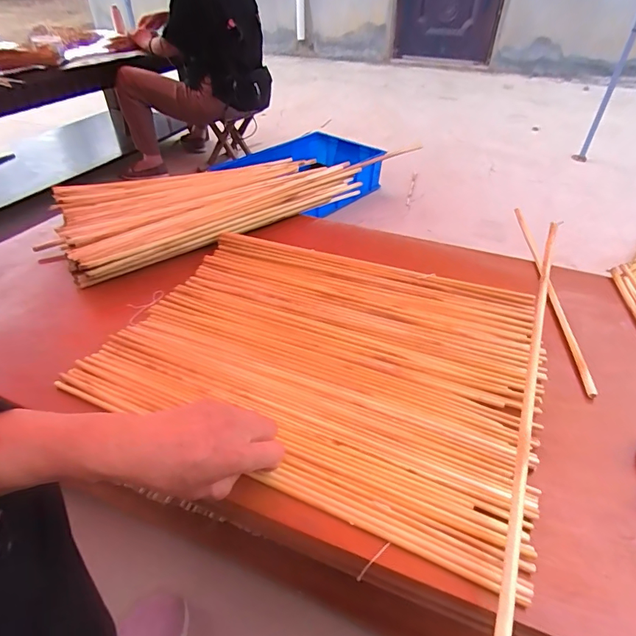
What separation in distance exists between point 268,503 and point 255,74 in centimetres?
190.2

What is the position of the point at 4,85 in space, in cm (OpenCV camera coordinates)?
(-93.5, -69.4, 122.9)

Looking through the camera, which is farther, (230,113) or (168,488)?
(230,113)

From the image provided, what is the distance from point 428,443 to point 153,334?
15.12 inches

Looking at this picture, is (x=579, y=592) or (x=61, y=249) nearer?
(x=579, y=592)

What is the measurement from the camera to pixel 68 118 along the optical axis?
7.196 feet

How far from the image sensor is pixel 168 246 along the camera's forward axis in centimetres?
71.7

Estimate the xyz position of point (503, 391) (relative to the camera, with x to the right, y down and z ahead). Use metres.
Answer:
(0.221, 0.088, 0.492)

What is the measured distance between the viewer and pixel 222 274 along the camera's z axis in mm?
689

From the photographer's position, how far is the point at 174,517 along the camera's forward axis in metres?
0.681

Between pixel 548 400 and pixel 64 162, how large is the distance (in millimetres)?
2264

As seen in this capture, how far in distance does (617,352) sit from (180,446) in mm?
558

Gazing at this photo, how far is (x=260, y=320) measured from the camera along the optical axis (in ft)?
1.978

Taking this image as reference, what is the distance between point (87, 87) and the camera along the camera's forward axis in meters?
1.585

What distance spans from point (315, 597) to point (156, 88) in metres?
1.844

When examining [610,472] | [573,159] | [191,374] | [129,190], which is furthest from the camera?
[573,159]

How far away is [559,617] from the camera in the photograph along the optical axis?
1.037 ft

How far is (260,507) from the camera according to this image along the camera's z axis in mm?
384

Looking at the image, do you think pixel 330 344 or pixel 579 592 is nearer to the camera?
pixel 579 592

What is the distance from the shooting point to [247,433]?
1.201ft

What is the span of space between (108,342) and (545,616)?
1.773 feet

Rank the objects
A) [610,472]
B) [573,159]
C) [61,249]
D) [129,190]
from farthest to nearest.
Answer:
1. [573,159]
2. [129,190]
3. [61,249]
4. [610,472]

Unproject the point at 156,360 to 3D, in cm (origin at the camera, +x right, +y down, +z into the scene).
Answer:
(-20.9, 5.5, 53.3)
